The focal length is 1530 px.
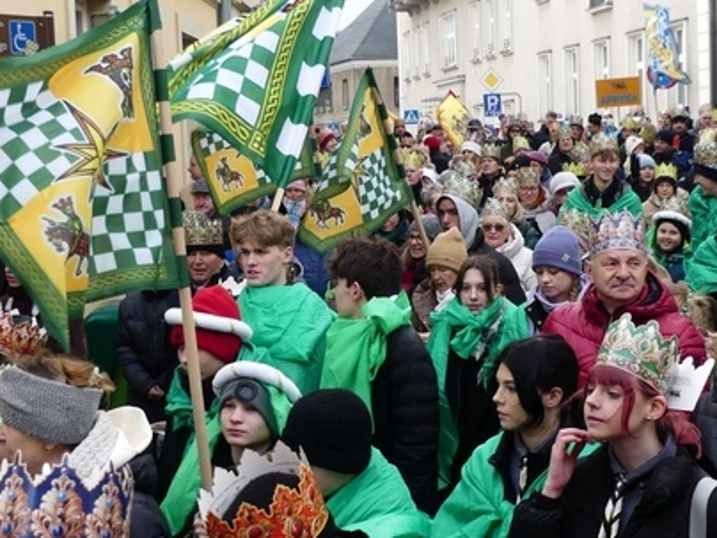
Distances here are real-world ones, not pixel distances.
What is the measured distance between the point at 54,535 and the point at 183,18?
1749 centimetres

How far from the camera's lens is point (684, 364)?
4336 millimetres

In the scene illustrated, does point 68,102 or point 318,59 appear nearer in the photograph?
point 68,102

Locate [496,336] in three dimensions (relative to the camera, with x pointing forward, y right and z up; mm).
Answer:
(6487, 583, -286)

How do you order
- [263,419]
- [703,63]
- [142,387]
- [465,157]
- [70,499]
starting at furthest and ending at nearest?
[703,63] → [465,157] → [142,387] → [263,419] → [70,499]

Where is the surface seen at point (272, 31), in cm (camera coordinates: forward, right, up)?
(720, -40, 111)

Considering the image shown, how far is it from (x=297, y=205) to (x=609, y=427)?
26.0 ft

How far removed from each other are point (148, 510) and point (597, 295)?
8.16ft

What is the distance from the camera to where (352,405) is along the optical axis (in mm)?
4260

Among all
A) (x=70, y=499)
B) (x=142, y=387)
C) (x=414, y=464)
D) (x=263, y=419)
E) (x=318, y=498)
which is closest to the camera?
(x=70, y=499)

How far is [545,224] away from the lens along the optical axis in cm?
1305

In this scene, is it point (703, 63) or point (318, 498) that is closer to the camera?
point (318, 498)

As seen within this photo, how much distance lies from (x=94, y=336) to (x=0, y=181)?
2.78 m

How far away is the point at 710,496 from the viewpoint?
3904mm

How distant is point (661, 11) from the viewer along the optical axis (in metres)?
31.3

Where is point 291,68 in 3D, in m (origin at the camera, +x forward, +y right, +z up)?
(7.13, -0.31, 0.93)

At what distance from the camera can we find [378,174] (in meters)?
9.36

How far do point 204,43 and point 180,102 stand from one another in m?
0.42

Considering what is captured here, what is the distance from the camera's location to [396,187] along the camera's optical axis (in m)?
9.36

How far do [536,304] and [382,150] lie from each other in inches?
82.2

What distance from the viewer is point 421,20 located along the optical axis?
69730mm

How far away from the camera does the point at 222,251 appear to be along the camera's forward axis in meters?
8.88

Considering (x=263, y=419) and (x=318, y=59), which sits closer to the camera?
(x=263, y=419)
